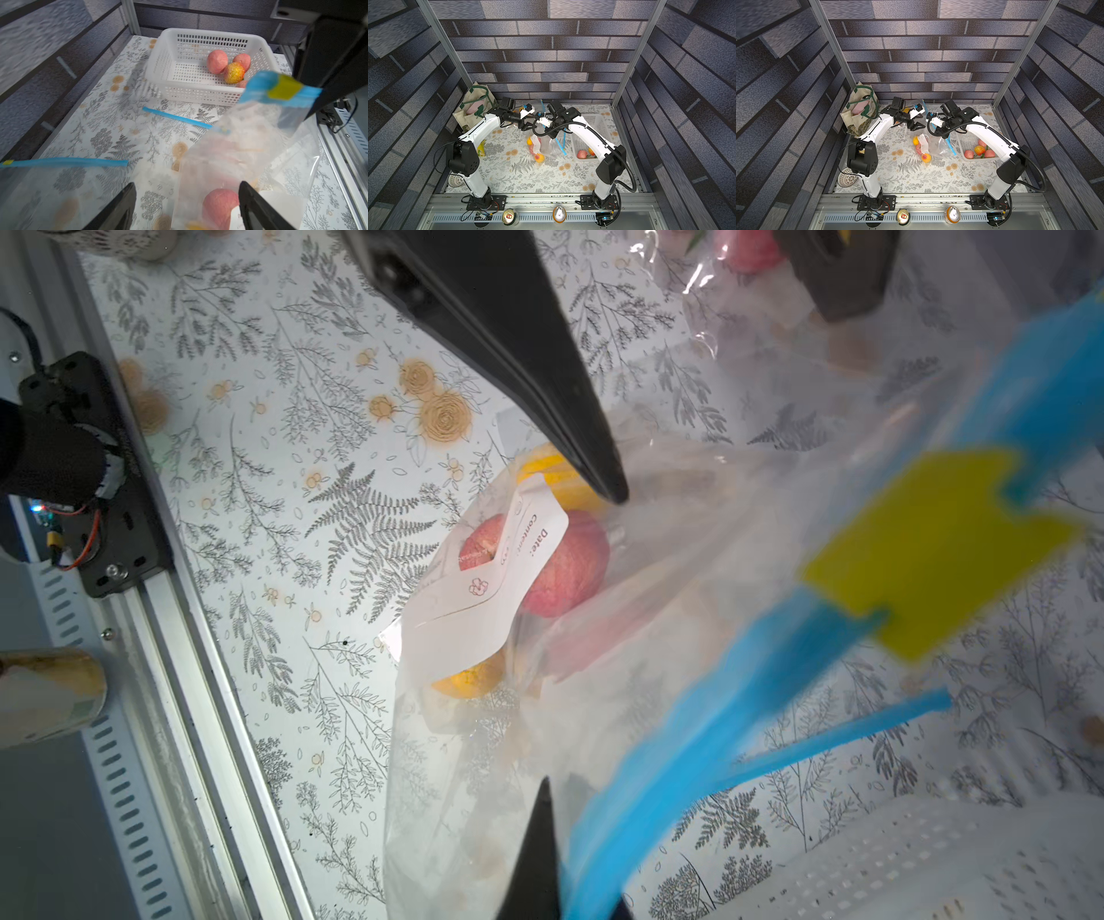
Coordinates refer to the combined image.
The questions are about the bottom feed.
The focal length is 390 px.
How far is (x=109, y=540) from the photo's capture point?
1.055ft

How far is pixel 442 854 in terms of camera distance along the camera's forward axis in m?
0.30

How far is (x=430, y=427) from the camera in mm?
329

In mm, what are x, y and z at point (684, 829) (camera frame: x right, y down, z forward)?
(97, 179, 295)

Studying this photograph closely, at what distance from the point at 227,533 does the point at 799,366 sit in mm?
498

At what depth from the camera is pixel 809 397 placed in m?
0.32

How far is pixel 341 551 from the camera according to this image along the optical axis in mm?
323

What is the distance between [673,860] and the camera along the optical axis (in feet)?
0.96

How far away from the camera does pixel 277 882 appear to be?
0.30 meters

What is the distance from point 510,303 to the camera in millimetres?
70

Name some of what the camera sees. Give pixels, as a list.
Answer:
- peach (567,571)

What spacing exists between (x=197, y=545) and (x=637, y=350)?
40.5 cm

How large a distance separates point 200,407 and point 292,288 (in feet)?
0.42

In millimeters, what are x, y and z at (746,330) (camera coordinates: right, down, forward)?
(159, -194, 324)

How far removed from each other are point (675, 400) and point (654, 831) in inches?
12.56

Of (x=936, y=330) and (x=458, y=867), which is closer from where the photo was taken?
(x=458, y=867)

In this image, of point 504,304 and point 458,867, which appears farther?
point 458,867

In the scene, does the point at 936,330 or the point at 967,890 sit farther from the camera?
the point at 936,330
